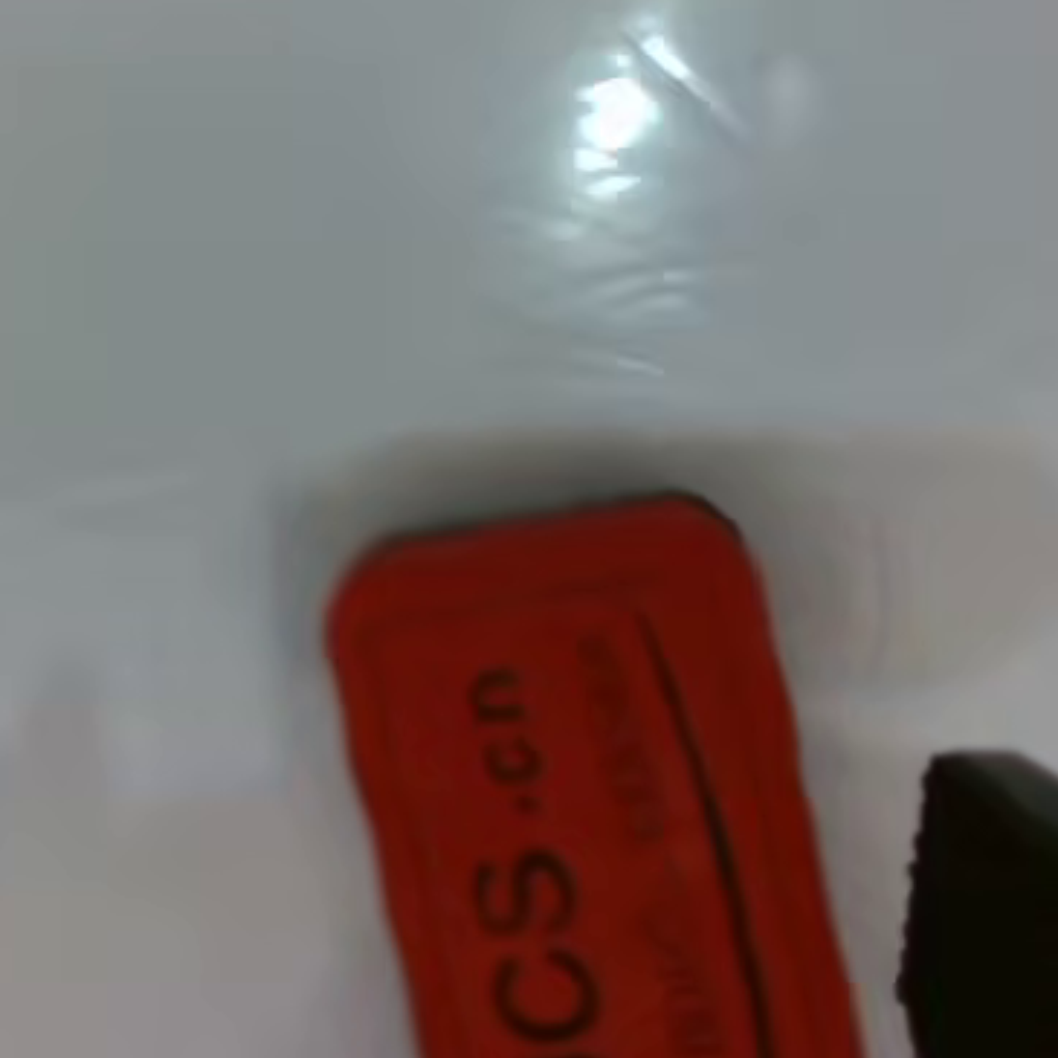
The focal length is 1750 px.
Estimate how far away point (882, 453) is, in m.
0.222
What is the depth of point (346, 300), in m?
0.224
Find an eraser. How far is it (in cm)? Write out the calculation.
Pixel: (598, 786)
Edges: (376, 858), (798, 770)
Size in the image = sqrt((798 - 376)^2 + (858 - 770)^2) = 431 px
Real size ≈ 5.3 cm
Distance from the camera = focal length * real size / size in the image = 1750 * 5.3 / 431 = 21.5 cm
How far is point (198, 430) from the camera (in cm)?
22.9
